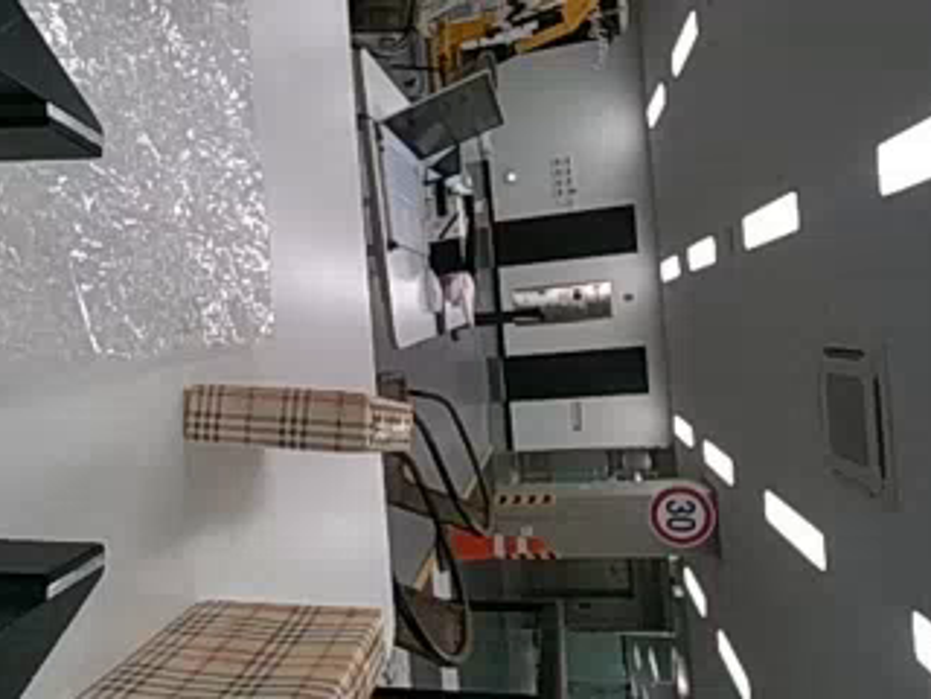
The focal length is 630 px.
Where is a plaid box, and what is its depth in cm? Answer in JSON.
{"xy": [237, 648], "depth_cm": 28.7}
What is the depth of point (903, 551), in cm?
335.2
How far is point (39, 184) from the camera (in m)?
0.232
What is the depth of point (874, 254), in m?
3.399
